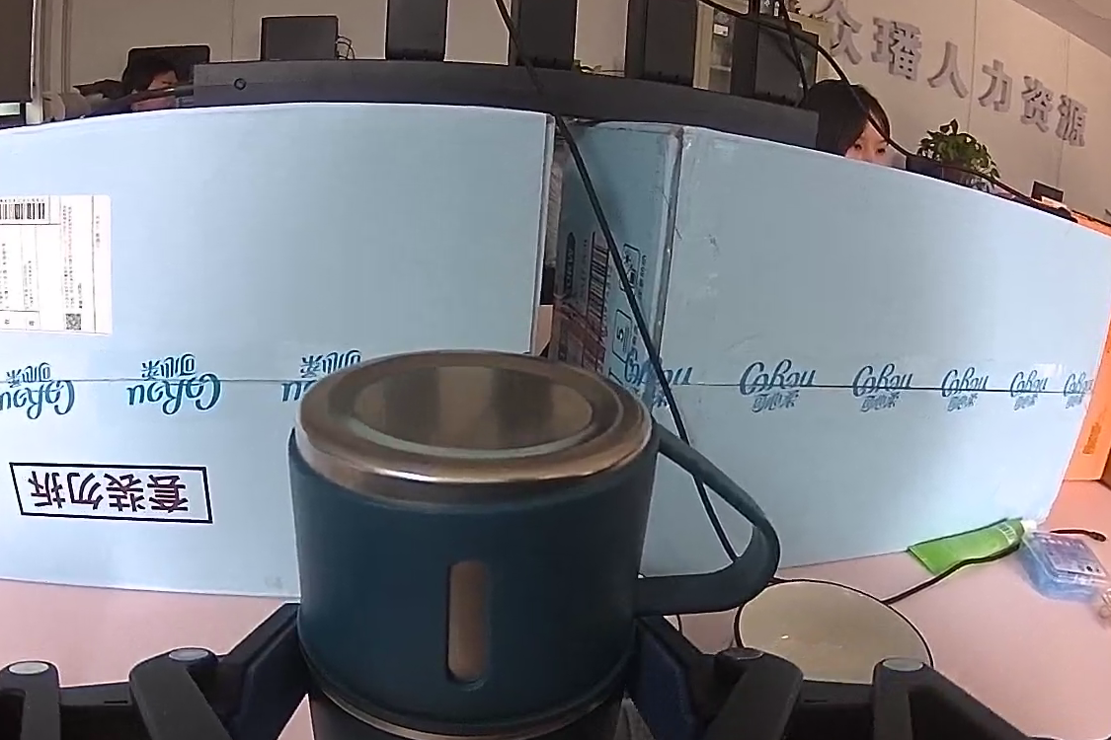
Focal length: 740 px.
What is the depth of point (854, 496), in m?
0.447
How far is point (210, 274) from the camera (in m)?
0.334
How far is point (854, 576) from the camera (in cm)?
45.6
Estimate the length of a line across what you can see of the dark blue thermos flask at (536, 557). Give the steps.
Real size ≈ 6.2 cm
Opposite edges: (526, 356), (546, 733)
Apparent size = sqrt((546 - 526)^2 + (733 - 356)^2) = 378 px
